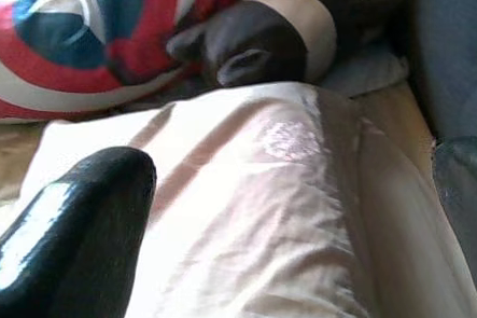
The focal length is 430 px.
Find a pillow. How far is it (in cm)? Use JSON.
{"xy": [282, 35], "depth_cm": 54.0}
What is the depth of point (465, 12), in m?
0.41
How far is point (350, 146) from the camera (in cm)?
56.3
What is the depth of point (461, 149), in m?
0.09
